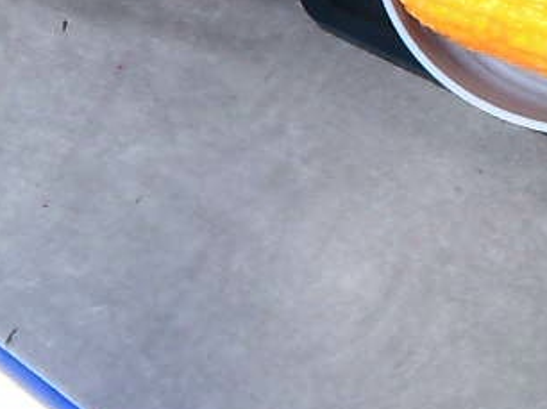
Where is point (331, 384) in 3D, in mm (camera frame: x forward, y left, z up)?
(322, -23, -73)

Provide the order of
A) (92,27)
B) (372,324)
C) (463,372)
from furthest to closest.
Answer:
1. (92,27)
2. (372,324)
3. (463,372)

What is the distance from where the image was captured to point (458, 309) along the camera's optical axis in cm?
30.7

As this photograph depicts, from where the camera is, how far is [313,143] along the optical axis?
0.354m

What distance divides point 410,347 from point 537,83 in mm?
114

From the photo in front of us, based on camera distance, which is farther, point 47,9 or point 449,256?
point 47,9

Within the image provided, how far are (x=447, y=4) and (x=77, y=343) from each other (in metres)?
0.225

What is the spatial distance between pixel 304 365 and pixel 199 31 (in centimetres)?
17.0

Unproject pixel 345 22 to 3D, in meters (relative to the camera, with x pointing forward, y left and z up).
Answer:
(0.355, -0.032, 0.079)

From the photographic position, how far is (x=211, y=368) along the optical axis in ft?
1.143

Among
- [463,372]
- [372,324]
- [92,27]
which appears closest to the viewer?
[463,372]

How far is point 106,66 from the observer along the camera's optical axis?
41.6cm

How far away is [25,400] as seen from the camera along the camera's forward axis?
386 mm

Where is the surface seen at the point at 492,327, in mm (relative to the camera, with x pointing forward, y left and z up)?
(299, -83, -47)

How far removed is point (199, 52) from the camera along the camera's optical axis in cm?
39.3

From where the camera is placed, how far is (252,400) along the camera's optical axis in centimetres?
33.6

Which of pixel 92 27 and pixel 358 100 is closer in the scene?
pixel 358 100

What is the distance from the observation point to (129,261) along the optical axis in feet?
1.251

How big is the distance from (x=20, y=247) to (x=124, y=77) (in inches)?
3.87

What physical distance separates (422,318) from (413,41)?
0.108 m

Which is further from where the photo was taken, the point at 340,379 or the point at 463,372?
the point at 340,379

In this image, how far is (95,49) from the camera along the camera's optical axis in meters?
0.422

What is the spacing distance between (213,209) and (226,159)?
0.078ft
